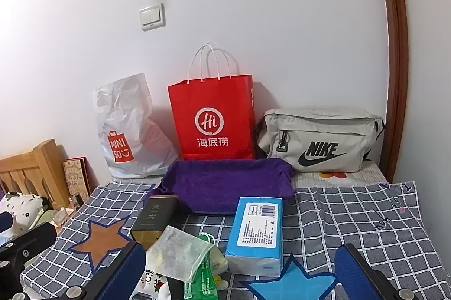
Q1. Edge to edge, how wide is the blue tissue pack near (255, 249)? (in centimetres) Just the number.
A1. 9

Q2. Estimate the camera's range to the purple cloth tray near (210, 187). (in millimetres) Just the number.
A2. 624

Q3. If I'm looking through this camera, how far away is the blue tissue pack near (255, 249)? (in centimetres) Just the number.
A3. 36

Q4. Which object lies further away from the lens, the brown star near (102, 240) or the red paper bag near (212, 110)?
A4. red paper bag

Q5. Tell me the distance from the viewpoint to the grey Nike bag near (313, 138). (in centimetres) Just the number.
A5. 61

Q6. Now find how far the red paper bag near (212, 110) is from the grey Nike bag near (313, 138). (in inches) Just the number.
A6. 12

